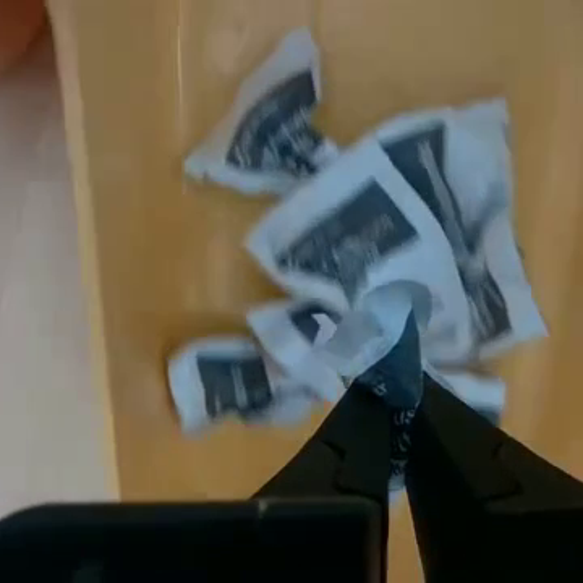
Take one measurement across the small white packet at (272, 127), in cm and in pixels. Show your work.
Actual size ≈ 2.7 cm
Endpoints: (238, 94), (317, 169)
Size in pixels = √((317 - 238)² + (169 - 94)²) = 109 px
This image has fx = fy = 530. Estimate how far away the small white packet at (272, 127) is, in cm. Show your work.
Depth = focal length · actual size / size in pixels = 530 · 2.7 / 109 = 13.1 cm
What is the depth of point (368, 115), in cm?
13.6
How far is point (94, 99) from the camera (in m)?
0.093
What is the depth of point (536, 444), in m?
0.178
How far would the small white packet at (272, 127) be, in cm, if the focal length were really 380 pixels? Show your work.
Depth = focal length · actual size / size in pixels = 380 · 2.7 / 109 = 9.4 cm
